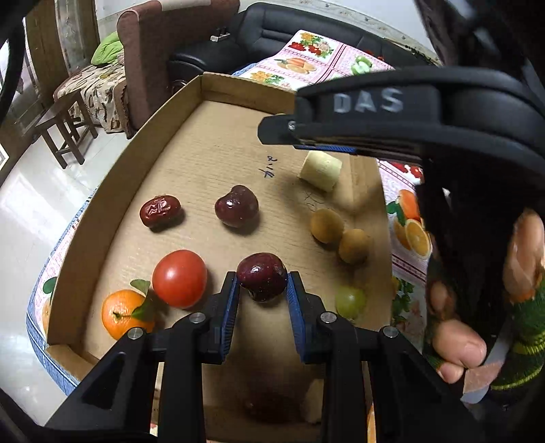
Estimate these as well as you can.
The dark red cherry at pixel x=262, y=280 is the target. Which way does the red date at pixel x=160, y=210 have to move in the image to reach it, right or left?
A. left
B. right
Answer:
B
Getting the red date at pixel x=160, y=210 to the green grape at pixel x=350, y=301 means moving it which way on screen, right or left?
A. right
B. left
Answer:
A
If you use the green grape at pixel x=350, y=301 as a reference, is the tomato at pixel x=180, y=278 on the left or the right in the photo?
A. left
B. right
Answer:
A
